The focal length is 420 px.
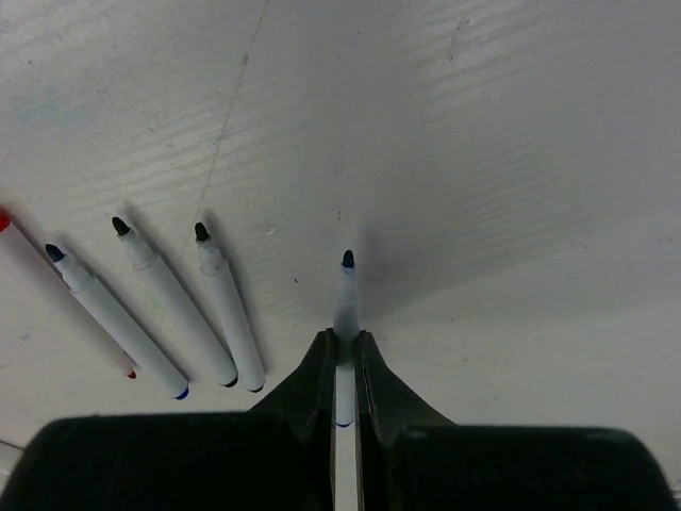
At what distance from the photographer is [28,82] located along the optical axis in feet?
0.330

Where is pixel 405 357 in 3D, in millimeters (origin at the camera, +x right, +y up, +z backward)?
(24, -39, -174)

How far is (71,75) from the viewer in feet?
0.326

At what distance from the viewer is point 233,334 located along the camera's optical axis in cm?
15.9

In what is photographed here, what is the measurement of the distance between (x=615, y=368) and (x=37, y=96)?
0.225 m

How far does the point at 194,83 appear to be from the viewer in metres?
0.101

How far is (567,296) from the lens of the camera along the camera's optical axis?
0.490 feet

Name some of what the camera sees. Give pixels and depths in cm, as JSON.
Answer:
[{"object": "slim white pen", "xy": [345, 303], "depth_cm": 13.7}]

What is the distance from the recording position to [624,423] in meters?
0.211

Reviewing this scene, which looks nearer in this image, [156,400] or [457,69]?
[457,69]

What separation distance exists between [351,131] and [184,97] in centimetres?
4.2

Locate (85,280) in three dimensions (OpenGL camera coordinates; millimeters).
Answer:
(-89, -6, -140)

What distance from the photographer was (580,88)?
101 mm

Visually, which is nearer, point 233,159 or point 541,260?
point 233,159

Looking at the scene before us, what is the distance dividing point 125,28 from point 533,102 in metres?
0.098

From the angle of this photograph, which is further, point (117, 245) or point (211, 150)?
point (117, 245)

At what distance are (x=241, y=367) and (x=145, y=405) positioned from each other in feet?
0.223

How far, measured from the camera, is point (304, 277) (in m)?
0.143
